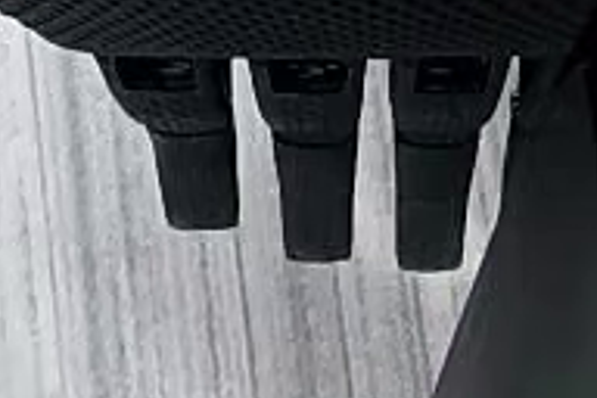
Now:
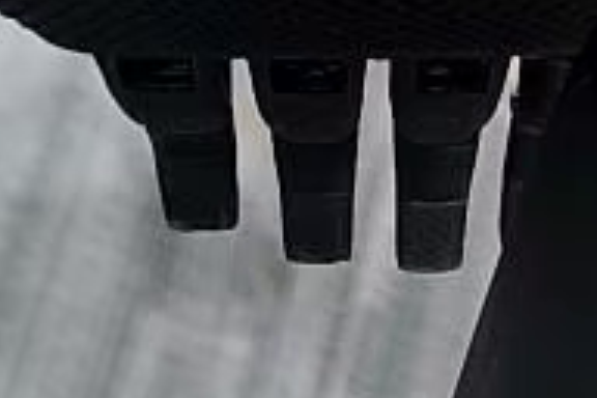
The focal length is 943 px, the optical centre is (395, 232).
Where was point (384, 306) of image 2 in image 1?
out of view
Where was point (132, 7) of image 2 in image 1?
on the gripper
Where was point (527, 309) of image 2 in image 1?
on the gripper
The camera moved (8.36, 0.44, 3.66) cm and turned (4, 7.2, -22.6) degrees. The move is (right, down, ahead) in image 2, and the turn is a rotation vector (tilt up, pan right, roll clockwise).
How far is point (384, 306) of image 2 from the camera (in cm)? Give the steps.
In image 1: out of view, so can't triangulate
Depth ≈ 68.1 cm
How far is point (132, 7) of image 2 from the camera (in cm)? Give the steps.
In image 1: it moves with the camera, so can't triangulate
Depth ≈ 9.2 cm
